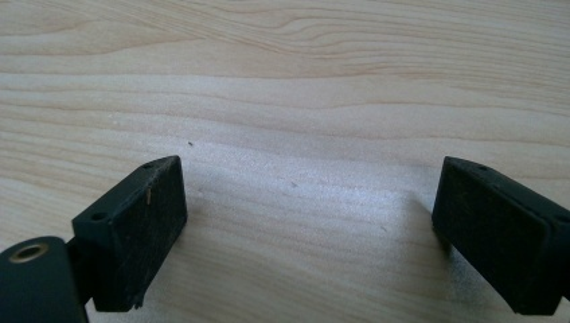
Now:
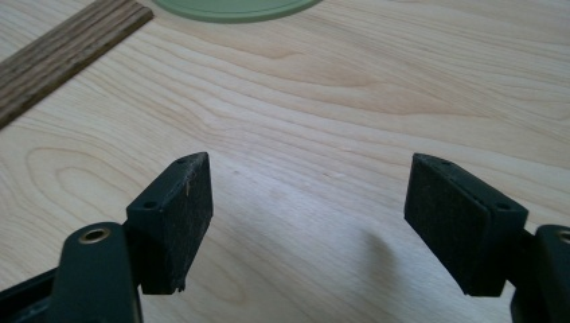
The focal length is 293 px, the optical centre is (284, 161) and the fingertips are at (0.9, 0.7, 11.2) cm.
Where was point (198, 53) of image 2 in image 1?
out of view
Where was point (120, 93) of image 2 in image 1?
out of view
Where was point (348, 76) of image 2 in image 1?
[57, 19]
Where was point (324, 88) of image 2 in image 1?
[23, 38]
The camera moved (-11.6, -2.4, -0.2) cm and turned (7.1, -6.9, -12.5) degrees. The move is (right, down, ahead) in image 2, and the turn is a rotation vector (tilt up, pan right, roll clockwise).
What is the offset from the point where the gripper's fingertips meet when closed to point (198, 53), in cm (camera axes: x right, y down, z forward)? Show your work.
In image 1: out of view, so can't triangulate
Depth ≈ 18.0 cm
Right of the camera = (x - centre x) * depth / focal length = (198 - 284) * 18.0 / 293 = -5.3 cm
Down from the camera = (y - centre y) * depth / focal length = (53 - 161) * 18.0 / 293 = -6.6 cm
From the fingertips = (right, down, depth) - fingertips = (-5.3, -6.6, 18.0) - (0.9, 0.7, 11.2) = (-6.2, -7.3, 6.8) cm
If I closed now, would that point be between the fingertips? no
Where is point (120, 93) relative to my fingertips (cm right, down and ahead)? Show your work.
In image 1: out of view, so can't triangulate
Depth ≈ 16.1 cm
Right of the camera = (x - centre x) * depth / focal length = (120 - 284) * 16.1 / 293 = -9.0 cm
Down from the camera = (y - centre y) * depth / focal length = (93 - 161) * 16.1 / 293 = -3.7 cm
From the fingertips = (right, down, depth) - fingertips = (-9.0, -3.7, 16.1) - (0.9, 0.7, 11.2) = (-9.9, -4.4, 4.9) cm
If I closed now, would that point be between the fingertips? no
